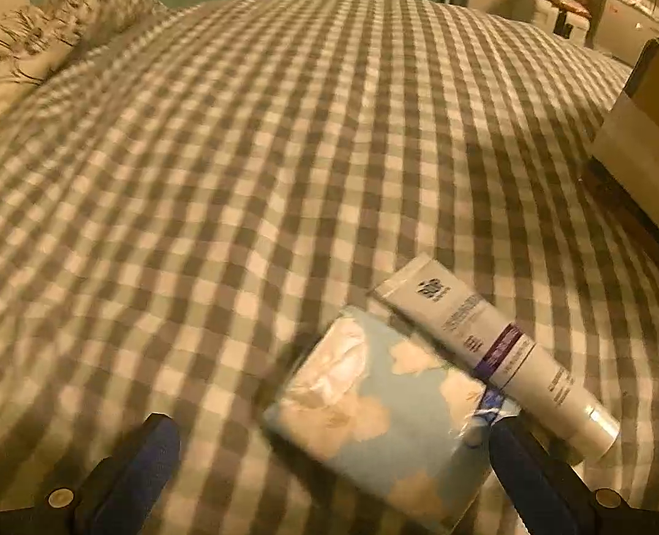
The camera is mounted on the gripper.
Depth-wise, pixel [590, 183] exceeds pixel [503, 242] by 1.1 inches.
Pixel [198, 40] and pixel [590, 183] sit about 13.5 inches from each other.
The camera's distance to pixel [298, 103] comes out to 8.8 inches.
Measured from the camera, the closer of pixel [198, 40] and pixel [549, 216] is pixel [549, 216].
The z-distance from the camera to pixel [273, 104] is 8.8 inches.
